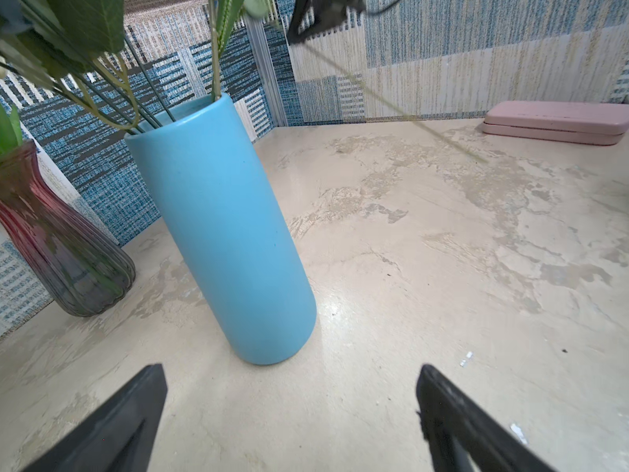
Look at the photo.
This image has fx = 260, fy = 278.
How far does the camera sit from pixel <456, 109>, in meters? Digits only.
0.603

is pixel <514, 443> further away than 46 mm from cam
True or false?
true

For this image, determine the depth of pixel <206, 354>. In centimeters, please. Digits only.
28.1

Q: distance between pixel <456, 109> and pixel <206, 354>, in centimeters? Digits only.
65.4

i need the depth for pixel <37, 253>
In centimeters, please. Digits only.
29.5

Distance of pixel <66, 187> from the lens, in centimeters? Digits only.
42.8

